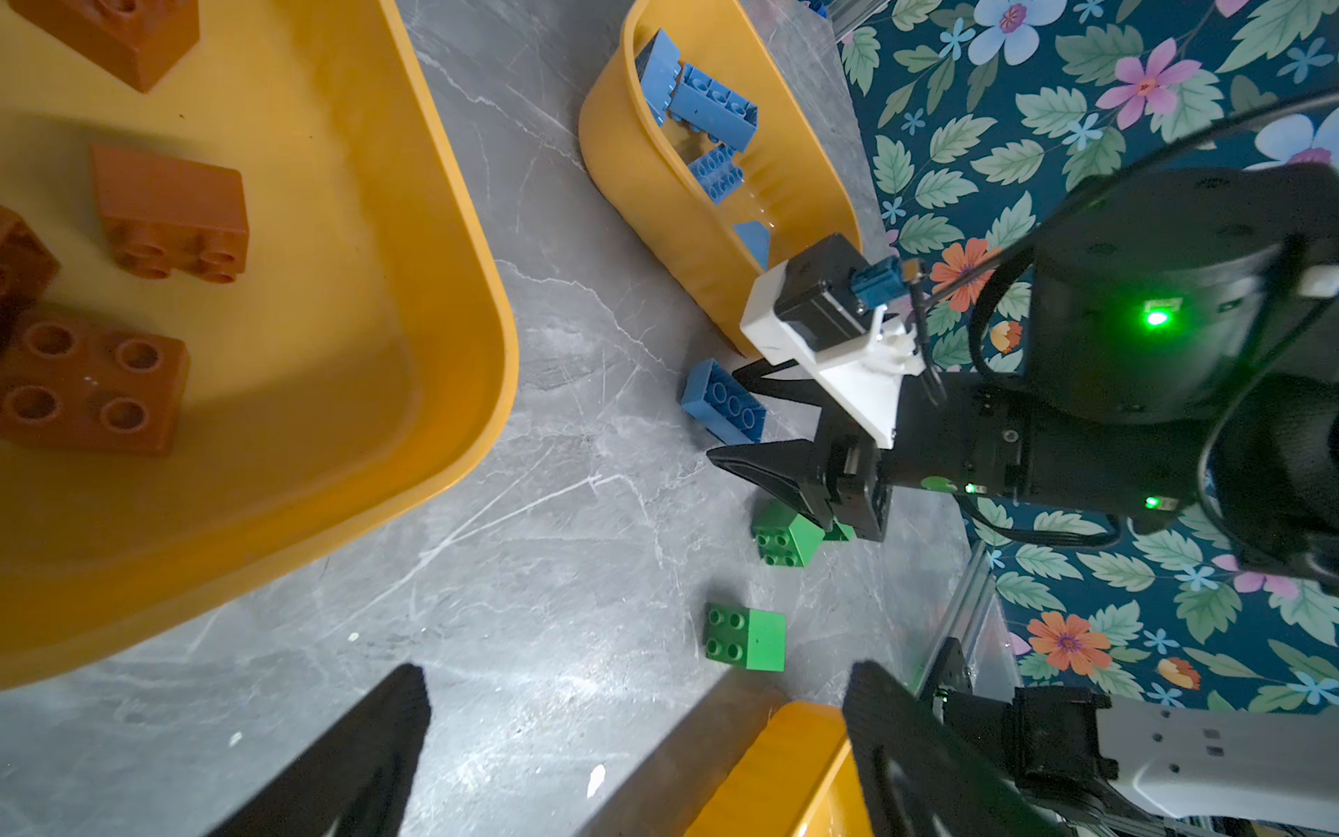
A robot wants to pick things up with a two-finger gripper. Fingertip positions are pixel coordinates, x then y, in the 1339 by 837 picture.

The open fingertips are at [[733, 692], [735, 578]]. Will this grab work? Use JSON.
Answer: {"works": true}

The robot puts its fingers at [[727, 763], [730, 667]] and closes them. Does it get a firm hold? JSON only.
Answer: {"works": false, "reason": "finger_hits_object"}

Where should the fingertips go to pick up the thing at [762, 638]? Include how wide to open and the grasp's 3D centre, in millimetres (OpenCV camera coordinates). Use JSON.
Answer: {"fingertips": [[730, 681], [737, 589]], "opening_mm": 52, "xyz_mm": [58, 129, 304]}

